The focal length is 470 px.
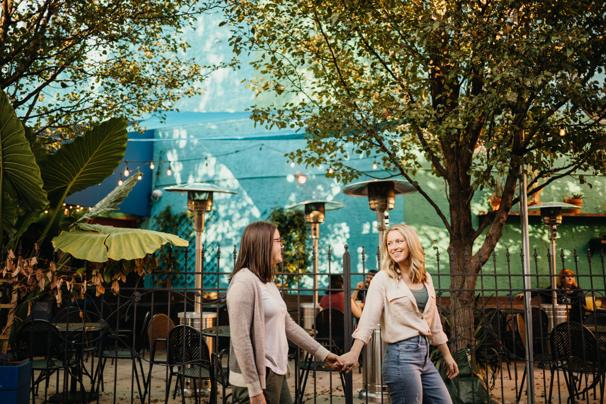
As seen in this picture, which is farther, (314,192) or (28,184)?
(314,192)

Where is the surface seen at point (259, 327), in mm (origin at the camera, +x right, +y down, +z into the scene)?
(-193, 553, 2066)

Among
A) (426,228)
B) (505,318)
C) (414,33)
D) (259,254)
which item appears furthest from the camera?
(426,228)

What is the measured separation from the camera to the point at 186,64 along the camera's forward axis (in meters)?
7.29

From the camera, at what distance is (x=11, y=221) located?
373cm

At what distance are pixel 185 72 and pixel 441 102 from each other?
5.16 metres

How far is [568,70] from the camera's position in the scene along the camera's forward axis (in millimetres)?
3699

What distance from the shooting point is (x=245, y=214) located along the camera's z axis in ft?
34.6

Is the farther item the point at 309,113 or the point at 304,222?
the point at 304,222

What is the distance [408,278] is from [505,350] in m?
1.87

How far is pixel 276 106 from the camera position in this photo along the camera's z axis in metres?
10.7

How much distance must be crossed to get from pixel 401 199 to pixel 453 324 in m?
5.54

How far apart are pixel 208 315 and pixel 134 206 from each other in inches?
246

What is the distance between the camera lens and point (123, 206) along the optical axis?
34.4 feet

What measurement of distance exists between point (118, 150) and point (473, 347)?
3508 millimetres

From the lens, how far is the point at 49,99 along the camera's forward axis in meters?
10.4

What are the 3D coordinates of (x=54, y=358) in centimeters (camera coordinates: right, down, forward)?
(-262, 165, 494)

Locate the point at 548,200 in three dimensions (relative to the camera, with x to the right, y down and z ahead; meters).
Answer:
(4.86, -0.03, 9.27)

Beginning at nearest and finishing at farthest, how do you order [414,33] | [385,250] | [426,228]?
[385,250] → [414,33] → [426,228]

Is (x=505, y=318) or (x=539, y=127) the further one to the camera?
(x=505, y=318)

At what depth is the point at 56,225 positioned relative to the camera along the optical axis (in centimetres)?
402

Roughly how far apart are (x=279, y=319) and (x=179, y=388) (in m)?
3.62

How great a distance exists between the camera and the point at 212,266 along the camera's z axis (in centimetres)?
1055
